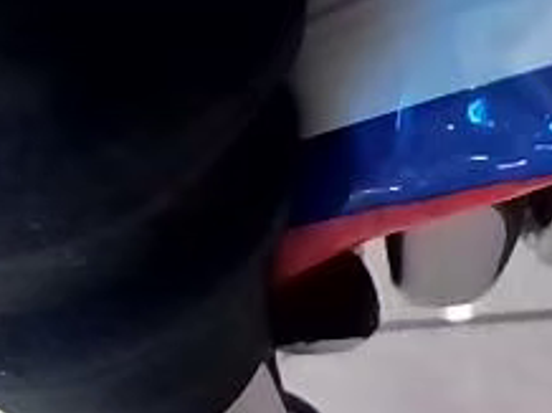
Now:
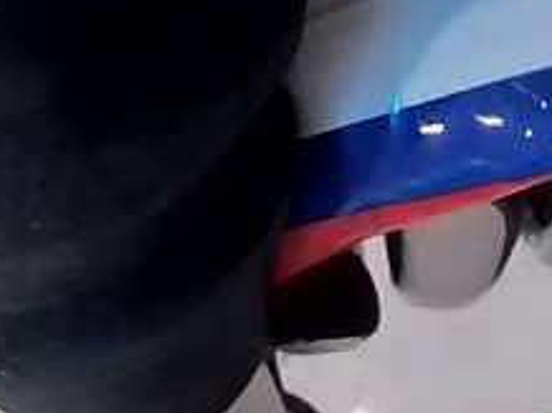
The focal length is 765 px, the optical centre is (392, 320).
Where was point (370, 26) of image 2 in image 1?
moved
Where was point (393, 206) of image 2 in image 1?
on the gripper
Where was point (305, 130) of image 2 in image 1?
on the gripper
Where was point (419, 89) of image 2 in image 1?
moved
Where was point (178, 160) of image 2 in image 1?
on the gripper
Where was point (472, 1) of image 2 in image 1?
moved
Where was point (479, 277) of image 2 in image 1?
on the gripper
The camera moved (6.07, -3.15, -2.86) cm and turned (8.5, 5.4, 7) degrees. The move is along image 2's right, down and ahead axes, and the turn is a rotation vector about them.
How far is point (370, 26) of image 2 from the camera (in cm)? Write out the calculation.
In image 1: it moved, so can't triangulate
Depth ≈ 6.7 cm
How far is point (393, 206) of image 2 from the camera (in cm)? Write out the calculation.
In image 1: it moves with the camera, so can't triangulate
Depth ≈ 7.6 cm
